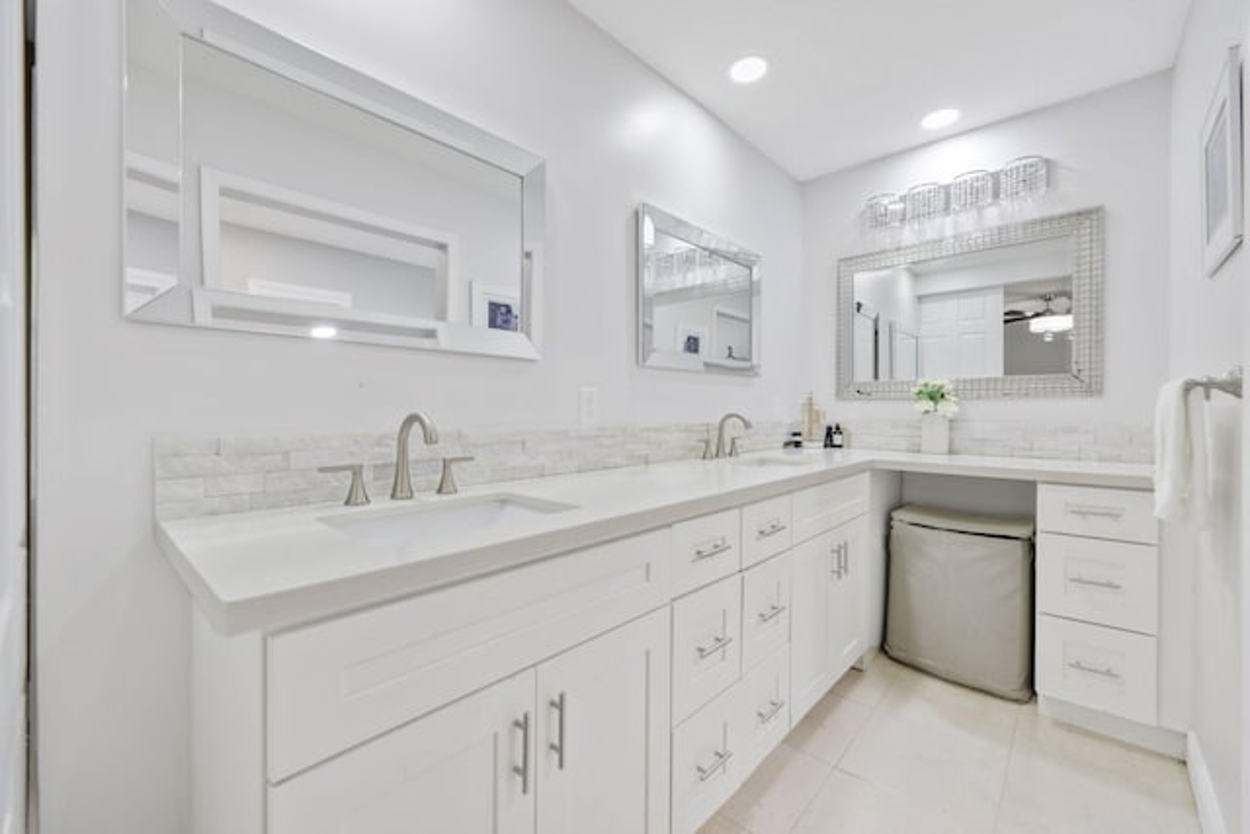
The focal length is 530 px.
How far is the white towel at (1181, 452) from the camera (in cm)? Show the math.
Endpoints: (1181, 378), (1181, 521)
Actual size ≈ 35.5 cm
Size in pixels = 521 - 378 = 143 px
Depth = focal length * actual size / size in pixels = 530 * 35.5 / 143 = 131.6 cm
